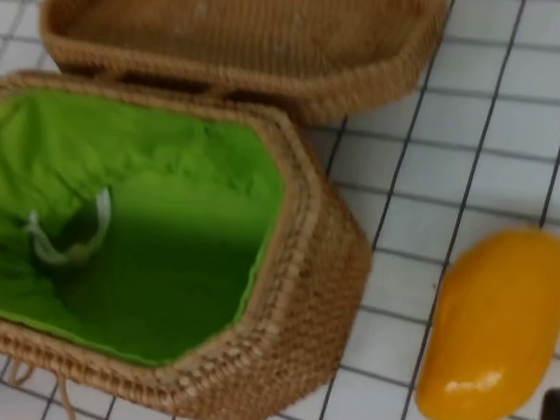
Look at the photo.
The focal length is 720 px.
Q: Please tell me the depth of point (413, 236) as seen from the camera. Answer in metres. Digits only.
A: 0.458
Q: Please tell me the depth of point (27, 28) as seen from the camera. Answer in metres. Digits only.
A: 0.653
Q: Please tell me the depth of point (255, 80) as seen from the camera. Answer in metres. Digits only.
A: 0.418
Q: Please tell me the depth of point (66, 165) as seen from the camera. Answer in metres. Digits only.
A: 0.505
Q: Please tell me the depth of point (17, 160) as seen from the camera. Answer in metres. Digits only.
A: 0.491
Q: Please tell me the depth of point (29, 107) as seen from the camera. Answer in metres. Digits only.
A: 0.475
